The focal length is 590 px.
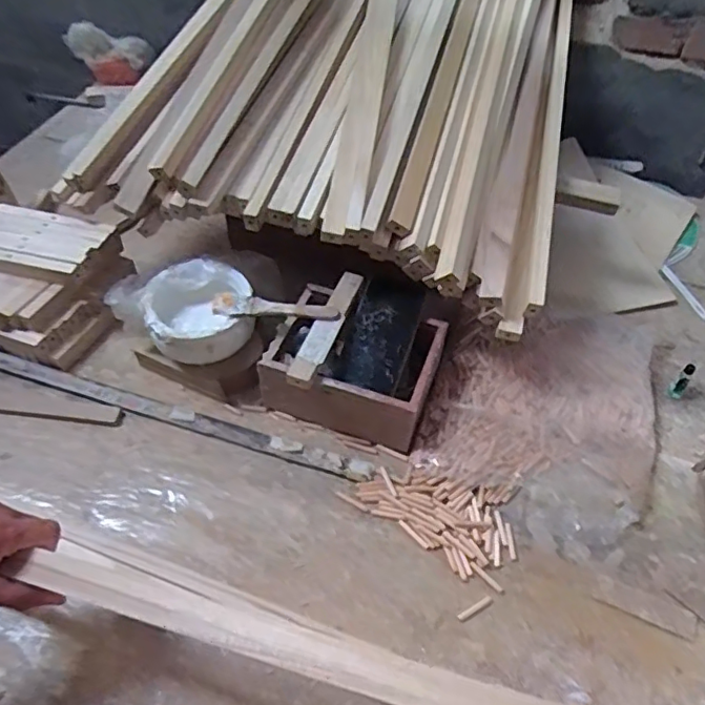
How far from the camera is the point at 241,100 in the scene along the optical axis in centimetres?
73.0

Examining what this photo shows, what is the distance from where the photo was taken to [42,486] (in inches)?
25.45

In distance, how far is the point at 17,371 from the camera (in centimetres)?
74.0

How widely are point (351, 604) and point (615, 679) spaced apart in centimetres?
25.5

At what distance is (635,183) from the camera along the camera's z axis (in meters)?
1.023

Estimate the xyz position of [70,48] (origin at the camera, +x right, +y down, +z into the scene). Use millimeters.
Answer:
(-530, -571, 1125)

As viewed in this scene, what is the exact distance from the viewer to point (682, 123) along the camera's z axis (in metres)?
0.997

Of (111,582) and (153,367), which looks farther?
(153,367)

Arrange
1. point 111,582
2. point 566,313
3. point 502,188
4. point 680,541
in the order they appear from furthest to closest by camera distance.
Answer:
point 566,313 → point 502,188 → point 680,541 → point 111,582

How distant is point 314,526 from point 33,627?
289mm

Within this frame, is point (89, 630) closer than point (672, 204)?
Yes

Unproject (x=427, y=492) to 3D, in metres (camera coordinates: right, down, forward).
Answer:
(0.082, 0.154, 0.644)

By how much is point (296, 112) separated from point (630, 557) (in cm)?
65.3

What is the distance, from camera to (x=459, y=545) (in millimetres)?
612

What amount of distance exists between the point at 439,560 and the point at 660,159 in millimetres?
827

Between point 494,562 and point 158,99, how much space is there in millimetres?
670

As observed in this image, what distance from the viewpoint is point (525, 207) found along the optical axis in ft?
2.311

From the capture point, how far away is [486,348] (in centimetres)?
76.0

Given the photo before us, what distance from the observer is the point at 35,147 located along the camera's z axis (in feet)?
3.499

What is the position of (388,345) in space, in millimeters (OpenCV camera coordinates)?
(41, -8, 684)

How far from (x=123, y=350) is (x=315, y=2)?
55.8cm

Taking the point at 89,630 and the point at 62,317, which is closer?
the point at 89,630

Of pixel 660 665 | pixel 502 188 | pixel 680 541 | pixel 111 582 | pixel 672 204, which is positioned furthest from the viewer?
pixel 672 204
